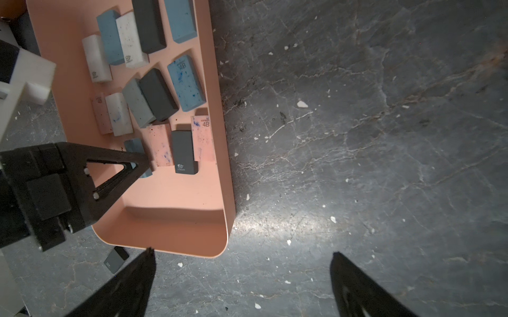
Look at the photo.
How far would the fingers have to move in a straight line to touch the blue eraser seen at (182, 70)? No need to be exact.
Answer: 0.17 m
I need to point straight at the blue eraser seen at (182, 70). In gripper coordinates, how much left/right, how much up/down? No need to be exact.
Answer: left: 0.06 m, then up: 0.08 m
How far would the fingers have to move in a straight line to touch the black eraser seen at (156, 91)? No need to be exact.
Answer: 0.18 m
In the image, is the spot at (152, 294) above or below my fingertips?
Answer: below
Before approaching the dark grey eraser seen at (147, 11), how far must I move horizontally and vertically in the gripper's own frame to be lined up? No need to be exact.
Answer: left: 0.10 m, then up: 0.13 m
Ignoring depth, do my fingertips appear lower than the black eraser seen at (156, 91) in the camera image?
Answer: yes
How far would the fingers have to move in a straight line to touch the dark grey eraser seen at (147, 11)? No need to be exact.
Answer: 0.22 m
